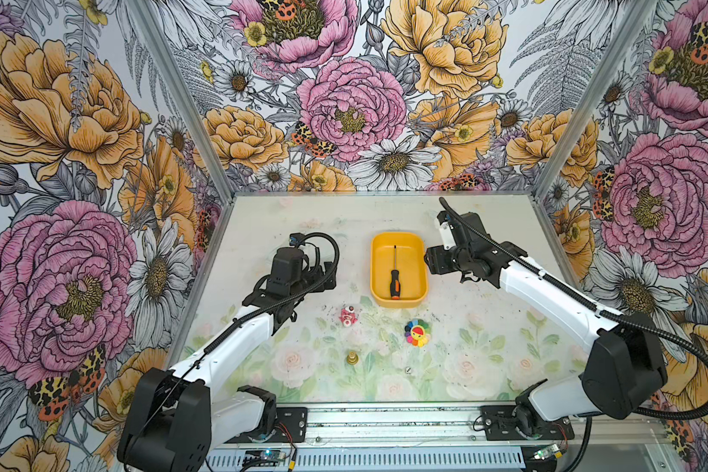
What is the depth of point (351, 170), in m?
1.199
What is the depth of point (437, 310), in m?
0.942
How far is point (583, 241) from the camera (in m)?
1.028
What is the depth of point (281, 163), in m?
1.179
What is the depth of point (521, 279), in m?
0.554
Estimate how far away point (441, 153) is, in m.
1.147
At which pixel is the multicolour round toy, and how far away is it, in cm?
(417, 331), 88.0 cm
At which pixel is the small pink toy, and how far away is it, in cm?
(348, 317), 88.0 cm
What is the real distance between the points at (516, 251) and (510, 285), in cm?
6.7
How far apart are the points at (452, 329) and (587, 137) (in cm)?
72.4
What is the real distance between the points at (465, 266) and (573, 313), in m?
0.239
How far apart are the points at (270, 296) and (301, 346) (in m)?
0.312
